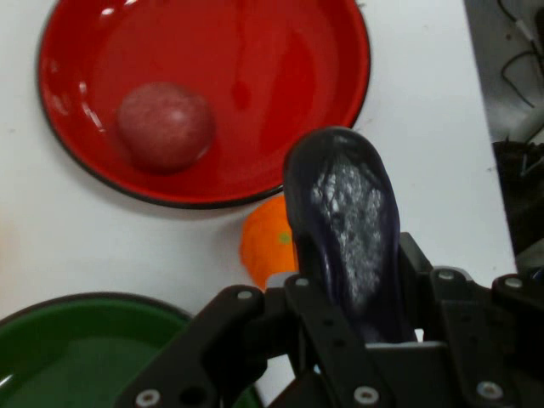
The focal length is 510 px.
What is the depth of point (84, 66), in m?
0.396
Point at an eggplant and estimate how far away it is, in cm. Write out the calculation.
Position in the image: (349, 229)
Opposite edges: (294, 243), (400, 230)
Size in the image = √((400 - 294)² + (243 - 230)²) = 107 px
Physical size ≈ 3.7 cm
Distance = focal length · physical size / size in the image = 510 · 3.7 / 107 = 17.6 cm
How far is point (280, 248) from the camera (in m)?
0.310
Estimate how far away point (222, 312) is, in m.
0.135
